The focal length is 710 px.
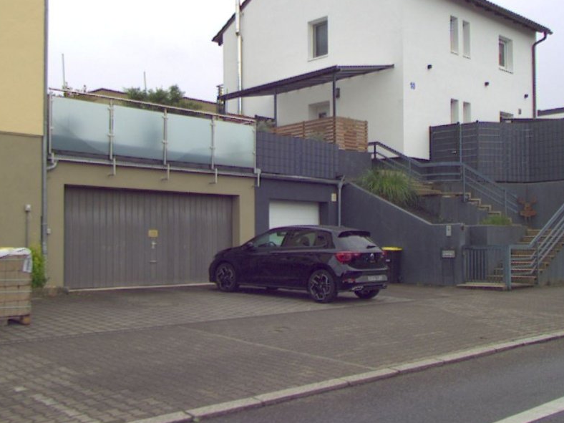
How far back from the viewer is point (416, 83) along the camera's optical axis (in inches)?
919

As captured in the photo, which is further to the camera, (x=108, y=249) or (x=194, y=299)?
(x=108, y=249)

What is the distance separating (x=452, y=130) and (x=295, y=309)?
1317cm

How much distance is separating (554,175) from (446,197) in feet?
13.6

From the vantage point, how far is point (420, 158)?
23.6 m

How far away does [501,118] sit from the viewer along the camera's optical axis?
2725 cm

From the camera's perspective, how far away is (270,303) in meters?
12.8

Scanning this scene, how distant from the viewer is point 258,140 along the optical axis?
735 inches

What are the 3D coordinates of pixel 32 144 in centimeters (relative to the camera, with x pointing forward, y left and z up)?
(1387, 498, 129)

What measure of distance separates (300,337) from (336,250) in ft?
13.9

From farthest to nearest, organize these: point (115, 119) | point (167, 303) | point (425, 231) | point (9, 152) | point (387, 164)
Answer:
point (387, 164), point (425, 231), point (115, 119), point (9, 152), point (167, 303)

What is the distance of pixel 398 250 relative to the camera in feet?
62.5

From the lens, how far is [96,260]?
1524 centimetres

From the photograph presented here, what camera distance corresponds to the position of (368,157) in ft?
72.3

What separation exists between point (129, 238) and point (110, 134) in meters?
2.29

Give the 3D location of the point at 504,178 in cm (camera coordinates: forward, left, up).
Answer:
(2295, -697, 99)

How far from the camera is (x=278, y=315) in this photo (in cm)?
1110

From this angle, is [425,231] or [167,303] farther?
[425,231]

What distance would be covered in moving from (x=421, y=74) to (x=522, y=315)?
13033 millimetres

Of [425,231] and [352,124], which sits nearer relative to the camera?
[425,231]

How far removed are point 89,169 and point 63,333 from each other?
21.1ft

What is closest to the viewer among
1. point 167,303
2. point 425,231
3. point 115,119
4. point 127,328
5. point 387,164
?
point 127,328

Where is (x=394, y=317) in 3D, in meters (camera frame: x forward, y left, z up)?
(11.42, -1.77, -1.62)
